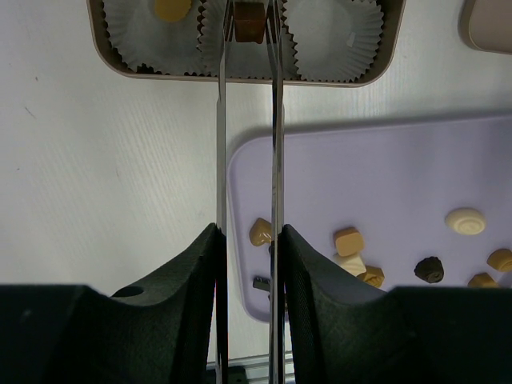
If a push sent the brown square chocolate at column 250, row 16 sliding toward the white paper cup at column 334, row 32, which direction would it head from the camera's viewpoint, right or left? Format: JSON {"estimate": "right"}
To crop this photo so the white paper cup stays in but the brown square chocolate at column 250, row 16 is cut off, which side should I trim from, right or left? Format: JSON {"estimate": "left"}
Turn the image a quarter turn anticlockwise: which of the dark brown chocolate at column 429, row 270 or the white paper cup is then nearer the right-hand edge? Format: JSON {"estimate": "the dark brown chocolate"}
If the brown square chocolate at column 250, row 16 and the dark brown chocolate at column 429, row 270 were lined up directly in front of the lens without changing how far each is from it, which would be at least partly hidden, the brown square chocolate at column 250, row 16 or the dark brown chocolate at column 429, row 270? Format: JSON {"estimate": "the dark brown chocolate"}
